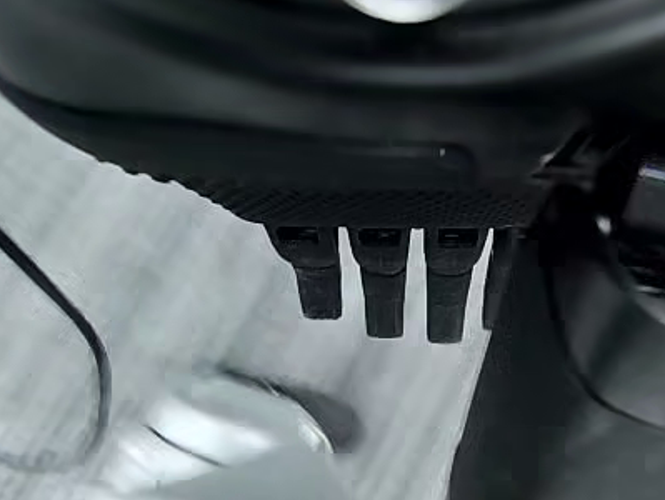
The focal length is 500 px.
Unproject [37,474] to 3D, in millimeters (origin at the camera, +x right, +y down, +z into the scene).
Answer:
(-301, 235, 566)

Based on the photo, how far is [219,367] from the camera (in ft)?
1.944

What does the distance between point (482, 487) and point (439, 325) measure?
0.102 m

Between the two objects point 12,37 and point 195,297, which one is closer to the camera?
point 12,37

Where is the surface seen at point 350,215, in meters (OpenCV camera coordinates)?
(0.003, -0.006, 0.089)

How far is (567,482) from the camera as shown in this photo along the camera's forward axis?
0.053 m

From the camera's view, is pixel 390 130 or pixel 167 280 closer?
pixel 390 130

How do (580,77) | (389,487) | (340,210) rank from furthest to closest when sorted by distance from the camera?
(389,487) > (340,210) > (580,77)

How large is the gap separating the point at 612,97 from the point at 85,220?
2.080ft

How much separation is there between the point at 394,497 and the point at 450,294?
1.681ft

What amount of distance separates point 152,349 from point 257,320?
113 mm

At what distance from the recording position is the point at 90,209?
61.6cm

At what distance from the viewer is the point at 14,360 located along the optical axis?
0.585 m

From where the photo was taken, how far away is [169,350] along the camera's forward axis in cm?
59.2

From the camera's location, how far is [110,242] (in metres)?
0.611

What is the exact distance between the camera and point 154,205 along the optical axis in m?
0.621

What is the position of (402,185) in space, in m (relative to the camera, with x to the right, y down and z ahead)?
(0.009, -0.008, 0.065)

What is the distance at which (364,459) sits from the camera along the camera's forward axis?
1.906 ft

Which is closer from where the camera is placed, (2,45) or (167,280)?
(2,45)

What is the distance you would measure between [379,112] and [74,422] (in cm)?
62.1

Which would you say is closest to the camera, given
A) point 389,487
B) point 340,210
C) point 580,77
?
point 580,77

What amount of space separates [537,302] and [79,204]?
0.632m

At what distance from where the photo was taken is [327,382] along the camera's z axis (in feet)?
1.952
